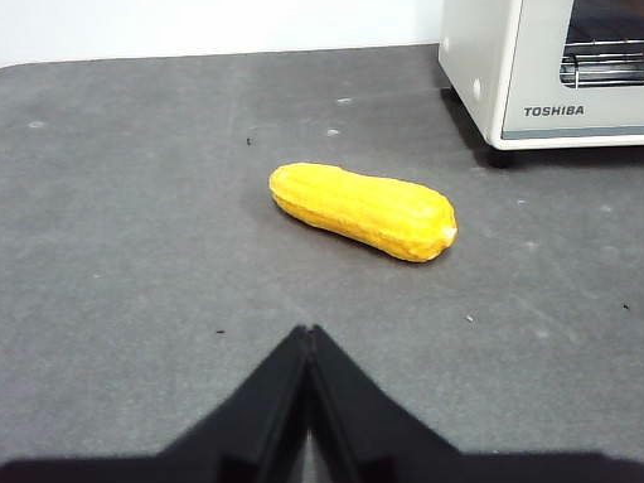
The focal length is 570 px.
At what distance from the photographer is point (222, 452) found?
0.079 meters

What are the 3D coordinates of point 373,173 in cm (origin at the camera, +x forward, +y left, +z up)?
(45.5, -4.1, 5.4)

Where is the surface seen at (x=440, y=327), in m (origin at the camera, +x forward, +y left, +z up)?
(0.307, -0.063, -0.045)

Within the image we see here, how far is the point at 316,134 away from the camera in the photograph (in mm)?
521

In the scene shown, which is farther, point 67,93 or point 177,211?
point 67,93

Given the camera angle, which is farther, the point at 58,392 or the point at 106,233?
the point at 106,233

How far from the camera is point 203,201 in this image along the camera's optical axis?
1.398 ft

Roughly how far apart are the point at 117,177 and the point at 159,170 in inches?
1.31

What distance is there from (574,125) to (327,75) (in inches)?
12.65

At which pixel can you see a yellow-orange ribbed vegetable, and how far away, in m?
[363,212], 0.344 m

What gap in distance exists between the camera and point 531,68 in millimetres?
388

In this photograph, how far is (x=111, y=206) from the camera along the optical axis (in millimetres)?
423

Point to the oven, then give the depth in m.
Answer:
(575, 34), 0.377 m

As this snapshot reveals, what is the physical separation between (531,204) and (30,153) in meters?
0.422

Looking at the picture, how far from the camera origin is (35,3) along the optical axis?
68.6cm

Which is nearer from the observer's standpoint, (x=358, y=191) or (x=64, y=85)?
(x=358, y=191)

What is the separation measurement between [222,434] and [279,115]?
50.3 centimetres

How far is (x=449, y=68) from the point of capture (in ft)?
1.785

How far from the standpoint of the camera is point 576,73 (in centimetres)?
39.0
